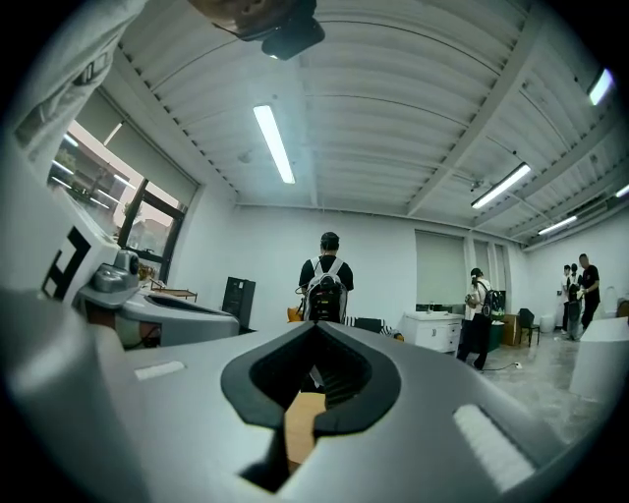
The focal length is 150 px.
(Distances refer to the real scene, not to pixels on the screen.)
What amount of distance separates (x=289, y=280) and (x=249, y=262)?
2.969 ft

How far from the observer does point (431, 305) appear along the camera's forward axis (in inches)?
92.24

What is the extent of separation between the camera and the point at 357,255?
2677 millimetres

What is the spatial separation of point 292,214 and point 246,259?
4.308 ft

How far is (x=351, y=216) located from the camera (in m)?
2.88

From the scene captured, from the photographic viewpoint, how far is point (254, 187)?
274.8 cm

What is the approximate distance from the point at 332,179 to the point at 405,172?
1.12m

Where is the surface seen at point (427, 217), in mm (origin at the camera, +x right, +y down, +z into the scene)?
(2201, -670, 2563)

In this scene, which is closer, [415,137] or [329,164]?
[415,137]

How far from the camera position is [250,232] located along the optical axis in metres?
2.96

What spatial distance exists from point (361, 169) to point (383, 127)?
0.73 m

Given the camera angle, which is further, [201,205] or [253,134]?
[201,205]

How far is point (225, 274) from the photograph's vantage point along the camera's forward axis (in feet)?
9.05

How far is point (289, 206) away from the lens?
3.04 metres

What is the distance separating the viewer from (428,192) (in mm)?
1845

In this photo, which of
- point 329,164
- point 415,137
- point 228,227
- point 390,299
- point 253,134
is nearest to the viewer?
point 415,137

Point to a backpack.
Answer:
(324, 280)

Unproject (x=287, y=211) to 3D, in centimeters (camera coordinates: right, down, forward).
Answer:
(-62.7, -81.9, 301.7)
